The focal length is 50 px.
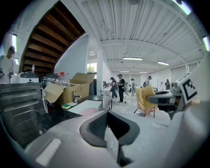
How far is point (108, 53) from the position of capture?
2.582 meters

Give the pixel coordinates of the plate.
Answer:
(87, 110)

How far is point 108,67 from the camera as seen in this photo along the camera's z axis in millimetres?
3759

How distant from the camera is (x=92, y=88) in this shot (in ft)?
5.753

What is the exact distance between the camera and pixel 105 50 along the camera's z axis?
87.96 inches

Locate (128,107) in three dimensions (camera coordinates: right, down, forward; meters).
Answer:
(1.090, 1.061, 2.117)

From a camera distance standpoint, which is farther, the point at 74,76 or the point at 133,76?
the point at 133,76

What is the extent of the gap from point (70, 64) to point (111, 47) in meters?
1.897

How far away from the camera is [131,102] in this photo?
8.569ft

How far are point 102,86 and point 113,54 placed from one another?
200.4 cm

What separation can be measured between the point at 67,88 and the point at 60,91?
0.101 m

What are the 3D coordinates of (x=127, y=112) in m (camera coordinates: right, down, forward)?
(0.866, 1.091, 1.748)

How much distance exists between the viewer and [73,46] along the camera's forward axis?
4.198 feet

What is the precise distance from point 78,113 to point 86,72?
1056mm

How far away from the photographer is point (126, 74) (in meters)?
3.831

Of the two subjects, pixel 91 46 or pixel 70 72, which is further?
pixel 91 46

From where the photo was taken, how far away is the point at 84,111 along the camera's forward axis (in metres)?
0.642
